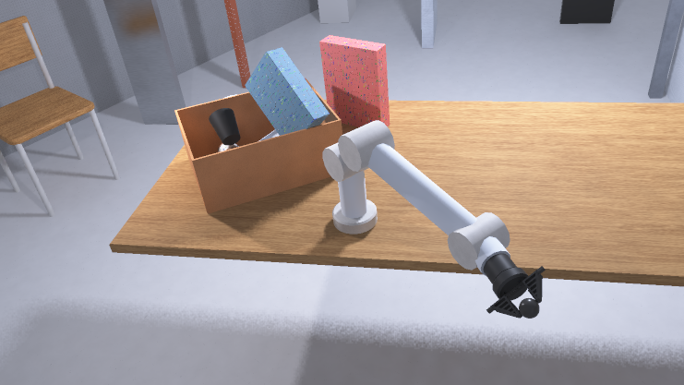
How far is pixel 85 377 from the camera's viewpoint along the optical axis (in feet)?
7.188

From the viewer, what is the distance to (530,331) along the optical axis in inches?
84.69

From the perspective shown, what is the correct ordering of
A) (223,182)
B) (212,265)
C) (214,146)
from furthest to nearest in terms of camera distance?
(212,265) > (214,146) > (223,182)

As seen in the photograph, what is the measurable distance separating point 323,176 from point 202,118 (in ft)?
1.345

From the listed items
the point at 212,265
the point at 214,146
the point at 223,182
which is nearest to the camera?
the point at 223,182

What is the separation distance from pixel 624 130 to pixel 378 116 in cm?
73.0

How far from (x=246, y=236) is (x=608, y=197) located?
921 millimetres

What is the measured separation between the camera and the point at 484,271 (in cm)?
112.7

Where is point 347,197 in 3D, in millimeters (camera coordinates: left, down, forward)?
(-13, 11, 1403)

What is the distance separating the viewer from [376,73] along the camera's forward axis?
1.703 m

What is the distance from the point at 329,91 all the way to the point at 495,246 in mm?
900

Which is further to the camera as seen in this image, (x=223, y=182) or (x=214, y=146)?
(x=214, y=146)

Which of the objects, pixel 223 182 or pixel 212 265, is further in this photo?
pixel 212 265

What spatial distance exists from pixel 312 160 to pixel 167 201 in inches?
16.42

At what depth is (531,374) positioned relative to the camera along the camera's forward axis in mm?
2008

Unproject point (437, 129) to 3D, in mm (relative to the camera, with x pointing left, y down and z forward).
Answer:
(-295, -195, 1805)

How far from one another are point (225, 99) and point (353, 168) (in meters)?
0.624

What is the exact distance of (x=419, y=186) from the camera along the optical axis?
1203mm

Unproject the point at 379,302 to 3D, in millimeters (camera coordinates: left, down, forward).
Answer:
(-151, 438, 2341)

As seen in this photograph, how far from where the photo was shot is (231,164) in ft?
4.964

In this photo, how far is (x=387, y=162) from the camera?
4.032ft

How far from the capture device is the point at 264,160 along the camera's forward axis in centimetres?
154.2
